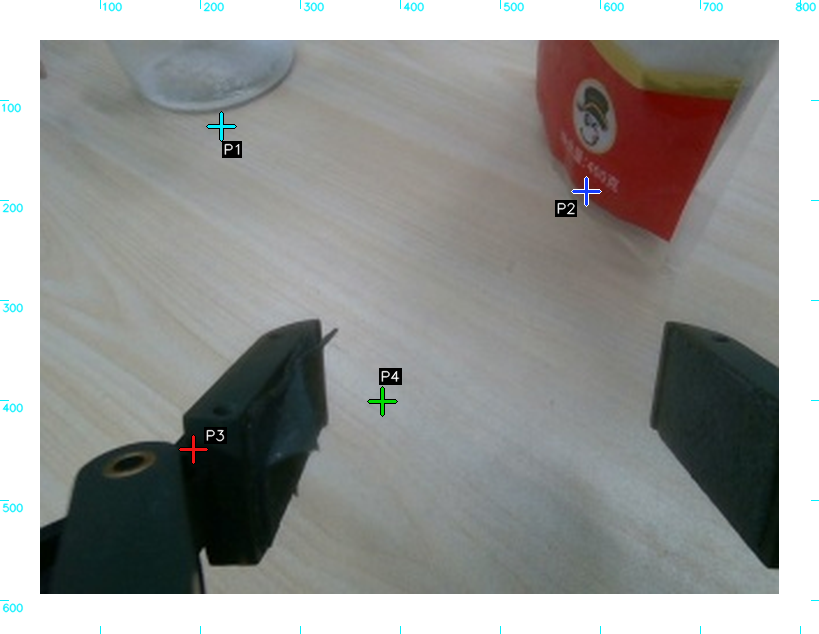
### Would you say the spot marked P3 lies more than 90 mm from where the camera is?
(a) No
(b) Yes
a

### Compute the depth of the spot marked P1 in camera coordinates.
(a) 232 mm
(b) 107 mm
a

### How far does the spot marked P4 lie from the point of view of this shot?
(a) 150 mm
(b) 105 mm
a

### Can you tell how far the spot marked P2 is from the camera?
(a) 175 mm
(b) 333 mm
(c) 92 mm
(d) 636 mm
a

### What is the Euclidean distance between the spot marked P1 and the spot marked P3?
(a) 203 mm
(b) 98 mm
a

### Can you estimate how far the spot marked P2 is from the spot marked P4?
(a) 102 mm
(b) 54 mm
a

